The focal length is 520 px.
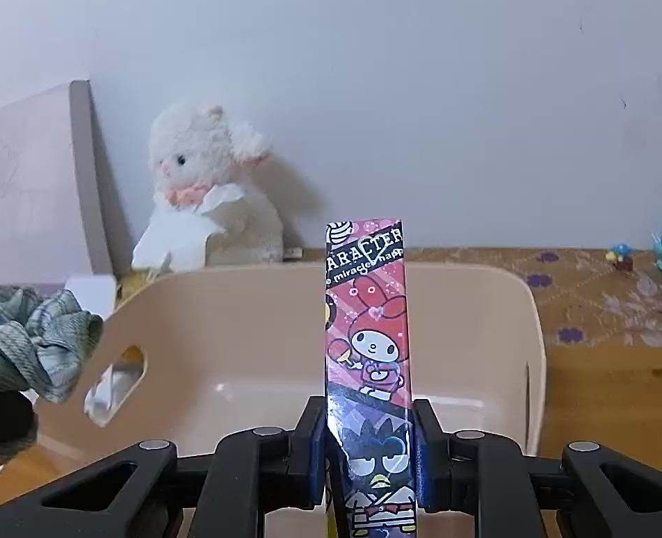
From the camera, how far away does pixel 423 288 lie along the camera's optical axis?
1.191 feet

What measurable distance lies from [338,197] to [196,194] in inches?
7.11

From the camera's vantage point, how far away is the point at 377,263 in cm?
13.2

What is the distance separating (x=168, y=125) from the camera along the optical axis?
22.00 inches

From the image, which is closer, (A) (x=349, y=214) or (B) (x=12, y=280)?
(A) (x=349, y=214)

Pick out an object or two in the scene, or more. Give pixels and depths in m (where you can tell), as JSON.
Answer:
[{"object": "tall cartoon-printed box", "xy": [371, 354], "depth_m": 0.124}, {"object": "wooden table", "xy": [653, 417], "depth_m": 0.333}, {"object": "scrunchie", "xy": [20, 344]}]

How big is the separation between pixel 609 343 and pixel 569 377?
0.210ft

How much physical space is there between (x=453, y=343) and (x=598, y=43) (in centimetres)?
36.8

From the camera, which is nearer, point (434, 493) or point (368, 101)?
point (434, 493)

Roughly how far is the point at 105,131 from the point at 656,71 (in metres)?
0.73

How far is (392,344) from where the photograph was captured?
0.407ft

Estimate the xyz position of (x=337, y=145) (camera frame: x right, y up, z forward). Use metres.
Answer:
(0.007, 0.149, 0.617)

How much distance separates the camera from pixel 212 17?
0.58m

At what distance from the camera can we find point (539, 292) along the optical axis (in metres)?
0.52

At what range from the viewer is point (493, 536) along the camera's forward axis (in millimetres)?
61

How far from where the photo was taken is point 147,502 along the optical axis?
7.1 cm

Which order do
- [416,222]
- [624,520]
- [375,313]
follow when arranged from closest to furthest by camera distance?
[624,520]
[375,313]
[416,222]

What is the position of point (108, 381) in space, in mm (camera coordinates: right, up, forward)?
(-192, -93, 408)
